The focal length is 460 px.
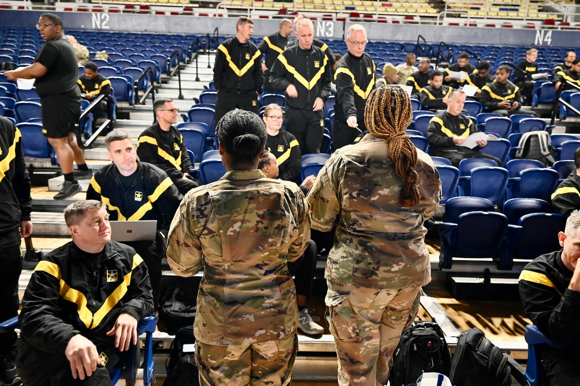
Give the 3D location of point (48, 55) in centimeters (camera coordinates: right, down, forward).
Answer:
(-212, -120, 401)

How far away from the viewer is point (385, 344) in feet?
6.83

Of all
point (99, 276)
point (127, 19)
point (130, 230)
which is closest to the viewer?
point (99, 276)

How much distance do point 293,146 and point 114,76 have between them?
4851 millimetres

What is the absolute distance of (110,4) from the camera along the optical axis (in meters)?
16.1

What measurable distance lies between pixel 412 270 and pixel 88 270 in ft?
5.25

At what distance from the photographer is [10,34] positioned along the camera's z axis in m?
13.5

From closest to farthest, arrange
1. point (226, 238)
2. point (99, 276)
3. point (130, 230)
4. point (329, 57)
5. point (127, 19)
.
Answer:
1. point (226, 238)
2. point (99, 276)
3. point (130, 230)
4. point (329, 57)
5. point (127, 19)

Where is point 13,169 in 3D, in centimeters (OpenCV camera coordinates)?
(-170, -14, 280)

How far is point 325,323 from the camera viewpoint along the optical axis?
3.28m

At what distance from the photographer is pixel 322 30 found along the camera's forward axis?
14.7m

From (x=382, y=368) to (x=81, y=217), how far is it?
164cm

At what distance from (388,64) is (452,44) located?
885 centimetres

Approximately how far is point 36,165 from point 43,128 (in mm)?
1429

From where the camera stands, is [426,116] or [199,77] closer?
[426,116]

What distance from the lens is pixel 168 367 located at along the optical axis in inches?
104

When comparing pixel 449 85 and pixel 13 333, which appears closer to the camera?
pixel 13 333

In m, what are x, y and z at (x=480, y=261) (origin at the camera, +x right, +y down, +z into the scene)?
(1.58, 0.57, 3.79)

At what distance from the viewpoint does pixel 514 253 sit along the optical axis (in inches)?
149

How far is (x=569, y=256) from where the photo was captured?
2324 millimetres

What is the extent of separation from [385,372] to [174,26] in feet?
49.8

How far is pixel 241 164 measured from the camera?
5.67ft
